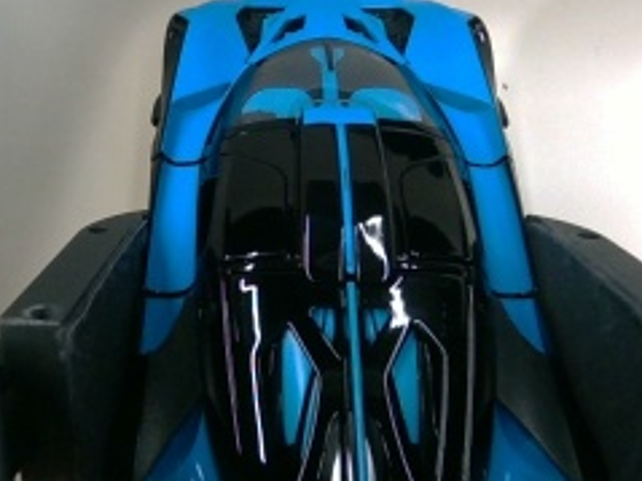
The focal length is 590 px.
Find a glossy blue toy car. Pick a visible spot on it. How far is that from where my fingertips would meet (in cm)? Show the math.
Where the fingertips would meet: pixel (322, 241), depth ≈ 11.2 cm
Glossy blue toy car: pixel (310, 331), depth ≈ 7.8 cm
Forward = object depth − fingertip depth = 7.8 − 11.2 = -3.4 cm
Right of the fingertips ≈ -0.4 cm
Down from the fingertips ≈ 1.0 cm
Distance = √(forward² + right² + down²) = √((-3.4)² + (-0.4)² + 1.0²) = 3.6 cm
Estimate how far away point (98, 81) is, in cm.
21.4
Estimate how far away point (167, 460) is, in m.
0.073
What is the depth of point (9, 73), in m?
0.219
